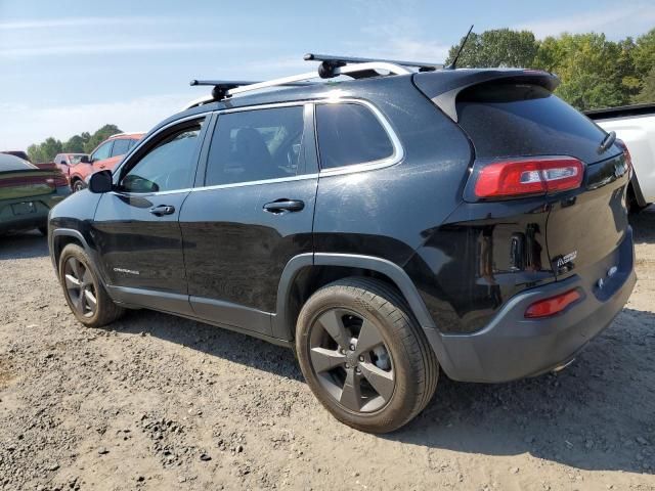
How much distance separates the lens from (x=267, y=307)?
295 cm

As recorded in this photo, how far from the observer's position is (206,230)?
3.16 meters

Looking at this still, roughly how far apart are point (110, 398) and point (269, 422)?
1.13m

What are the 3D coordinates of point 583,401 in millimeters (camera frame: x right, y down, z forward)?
(1382, 841, 2783)

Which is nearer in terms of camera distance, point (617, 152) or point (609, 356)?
point (617, 152)

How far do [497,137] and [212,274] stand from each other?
73.5 inches

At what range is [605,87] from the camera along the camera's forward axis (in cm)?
6016

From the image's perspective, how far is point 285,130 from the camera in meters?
2.96

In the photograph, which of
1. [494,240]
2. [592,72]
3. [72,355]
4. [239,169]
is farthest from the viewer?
[592,72]

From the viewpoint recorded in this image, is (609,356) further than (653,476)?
Yes

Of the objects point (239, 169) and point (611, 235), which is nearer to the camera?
point (611, 235)

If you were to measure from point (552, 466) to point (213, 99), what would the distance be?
9.55 ft

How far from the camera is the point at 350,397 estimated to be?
8.70 ft

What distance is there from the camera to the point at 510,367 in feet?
7.31

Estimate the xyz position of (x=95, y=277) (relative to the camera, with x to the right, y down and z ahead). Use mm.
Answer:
(-1910, 266, 4254)

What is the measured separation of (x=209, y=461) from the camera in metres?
2.57

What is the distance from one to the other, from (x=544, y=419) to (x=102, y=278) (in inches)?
132

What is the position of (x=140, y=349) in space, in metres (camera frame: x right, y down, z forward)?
(-1.45, 0.80, 4.00)

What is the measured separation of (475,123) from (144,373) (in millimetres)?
2720

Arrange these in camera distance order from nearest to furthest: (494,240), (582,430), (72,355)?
(494,240), (582,430), (72,355)

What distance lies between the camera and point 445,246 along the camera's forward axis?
219cm

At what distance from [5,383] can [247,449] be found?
2050 millimetres

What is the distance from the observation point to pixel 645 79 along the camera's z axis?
62.8m
